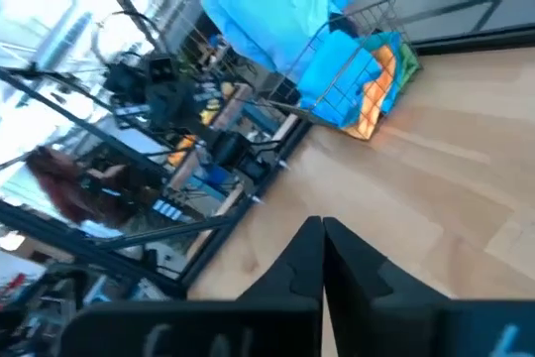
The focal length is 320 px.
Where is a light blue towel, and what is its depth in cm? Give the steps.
Location: (339, 107)
Endpoints: (320, 115), (359, 45)
Span in the image = sqrt((359 - 320)^2 + (115 - 45)^2) = 80 px
True span ≈ 12.9 cm
Depth = focal length * true span / span in the image = 320 * 12.9 / 80 = 51.6 cm
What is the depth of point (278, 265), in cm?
7.1
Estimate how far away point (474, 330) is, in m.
0.036
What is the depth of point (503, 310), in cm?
3.5
